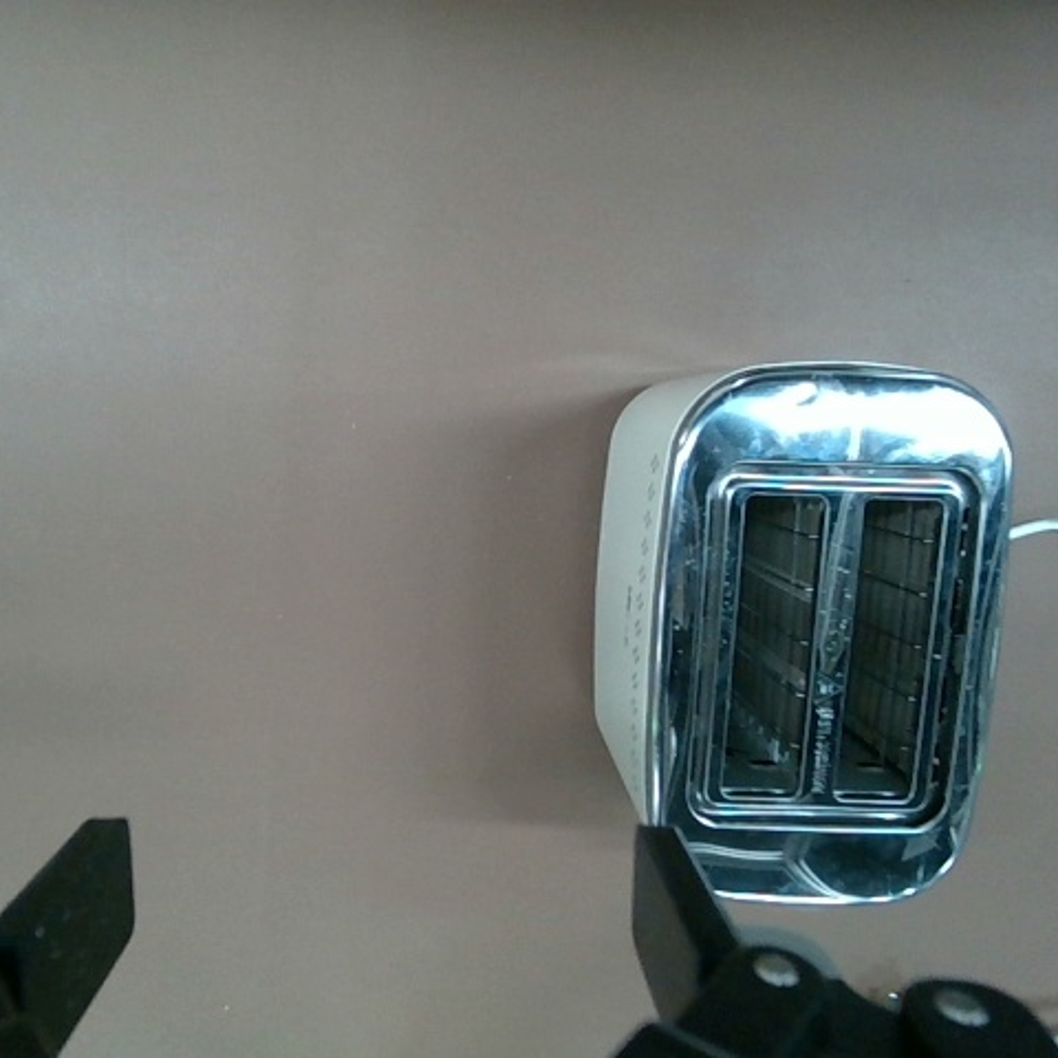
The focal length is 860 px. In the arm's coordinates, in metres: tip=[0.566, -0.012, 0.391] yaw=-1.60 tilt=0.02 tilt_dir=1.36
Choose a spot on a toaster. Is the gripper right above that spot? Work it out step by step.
Toaster: at (832, 629)
Going straight down, the gripper lands at: (436, 557)
Gap right in the image ≈ 0.182 m
Gap up in the image ≈ -0.011 m
Image right, in the arm's axes = (cos(yaw), sin(yaw)) = (cos(-1.60), sin(-1.60)) = (-0.029, -1.000)
Image up, in the arm's axes = (-sin(yaw), cos(yaw)) = (1.000, -0.029)
Move = gap right × image right + gap up × image up = 0.182 × (-0.029, -1.000) + (-0.011) × (1.000, -0.029) = (-0.016, -0.182) m
Target = tip + move = (0.566, -0.012) + (-0.016, -0.182) = (0.550, -0.194) m
Length of the move = √((-0.016)² + (-0.182)²) = 0.183 m
Lined up (within 0.02 m)? 0.183 ≥ 0.02, so no
